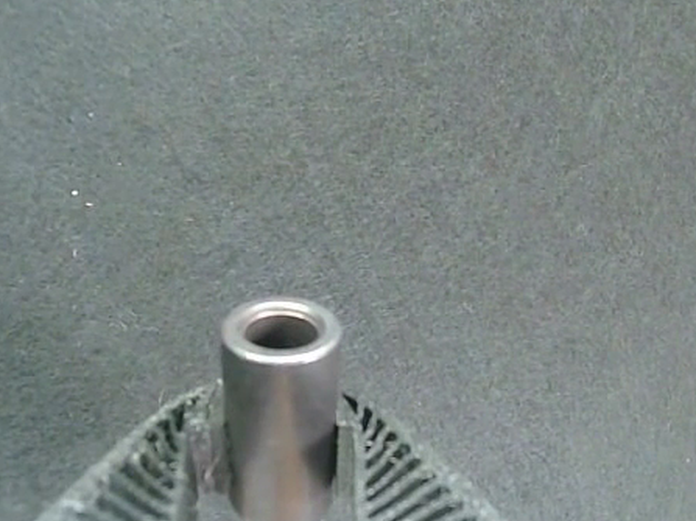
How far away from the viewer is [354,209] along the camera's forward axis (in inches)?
7.35

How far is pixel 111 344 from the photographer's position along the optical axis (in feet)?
0.515

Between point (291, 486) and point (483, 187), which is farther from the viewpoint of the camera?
point (483, 187)

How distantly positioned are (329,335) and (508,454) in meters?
0.099

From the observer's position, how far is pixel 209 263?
169 mm

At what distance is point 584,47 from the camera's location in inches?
9.04

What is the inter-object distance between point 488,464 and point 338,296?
0.060 meters

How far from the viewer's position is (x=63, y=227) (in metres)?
0.158

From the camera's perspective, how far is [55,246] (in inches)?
6.15

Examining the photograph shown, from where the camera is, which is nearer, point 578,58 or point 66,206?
point 66,206

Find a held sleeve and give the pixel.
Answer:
(279, 372)

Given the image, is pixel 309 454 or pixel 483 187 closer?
pixel 309 454

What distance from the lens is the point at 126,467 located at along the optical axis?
0.100 m

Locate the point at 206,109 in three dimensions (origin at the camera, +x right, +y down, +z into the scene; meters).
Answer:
(-0.035, -0.038, 0.177)

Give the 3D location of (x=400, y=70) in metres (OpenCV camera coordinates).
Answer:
(0.015, -0.053, 0.201)

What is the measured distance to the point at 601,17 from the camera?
0.771 ft

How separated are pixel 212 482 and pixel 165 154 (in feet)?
0.282

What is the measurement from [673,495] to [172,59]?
0.610ft
